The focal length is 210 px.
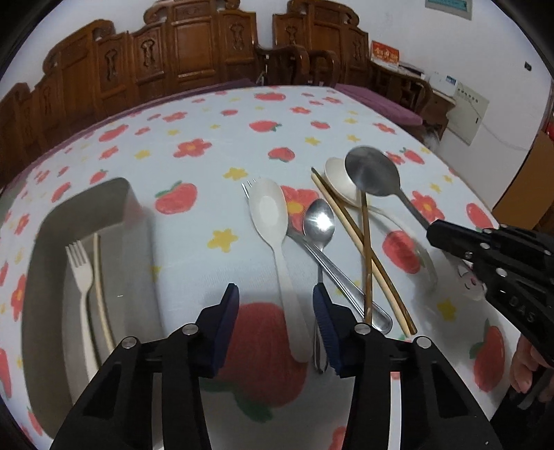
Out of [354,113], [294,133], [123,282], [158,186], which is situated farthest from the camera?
[354,113]

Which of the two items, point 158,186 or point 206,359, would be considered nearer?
point 206,359

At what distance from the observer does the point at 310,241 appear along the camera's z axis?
0.179 meters

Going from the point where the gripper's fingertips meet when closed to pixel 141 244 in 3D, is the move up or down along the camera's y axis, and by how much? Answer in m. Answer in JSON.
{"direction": "up", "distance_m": 0.027}

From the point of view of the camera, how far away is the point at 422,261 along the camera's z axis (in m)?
0.175

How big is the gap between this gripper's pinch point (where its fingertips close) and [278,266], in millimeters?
38

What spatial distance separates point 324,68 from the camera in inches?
26.78

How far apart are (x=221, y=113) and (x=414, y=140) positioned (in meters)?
0.415

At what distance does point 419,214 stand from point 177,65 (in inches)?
48.38

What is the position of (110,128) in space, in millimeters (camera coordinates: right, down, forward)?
(-407, -263, 355)

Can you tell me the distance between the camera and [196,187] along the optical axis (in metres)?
0.219

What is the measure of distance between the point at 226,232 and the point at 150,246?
71 mm

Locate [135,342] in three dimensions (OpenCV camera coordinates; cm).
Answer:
(-5.6, 4.2, 6.2)

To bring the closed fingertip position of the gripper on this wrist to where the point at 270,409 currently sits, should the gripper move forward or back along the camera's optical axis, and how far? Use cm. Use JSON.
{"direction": "back", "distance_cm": 2.9}

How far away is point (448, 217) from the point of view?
22.0cm

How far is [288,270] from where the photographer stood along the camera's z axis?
16.5cm

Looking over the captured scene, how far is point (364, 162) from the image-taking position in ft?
0.515

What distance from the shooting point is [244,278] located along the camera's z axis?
0.159 meters

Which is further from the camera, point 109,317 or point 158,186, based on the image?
point 158,186

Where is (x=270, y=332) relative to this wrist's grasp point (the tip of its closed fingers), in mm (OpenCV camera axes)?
(-4, 32, 5)

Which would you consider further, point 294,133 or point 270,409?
point 294,133

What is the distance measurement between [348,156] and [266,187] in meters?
0.081

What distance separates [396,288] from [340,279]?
0.172 feet

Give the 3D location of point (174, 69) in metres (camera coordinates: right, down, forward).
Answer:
(-0.528, -0.860, 0.758)

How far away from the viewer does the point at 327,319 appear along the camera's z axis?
8.9 centimetres

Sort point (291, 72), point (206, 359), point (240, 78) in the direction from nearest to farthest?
point (206, 359) → point (291, 72) → point (240, 78)

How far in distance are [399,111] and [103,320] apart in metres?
1.204
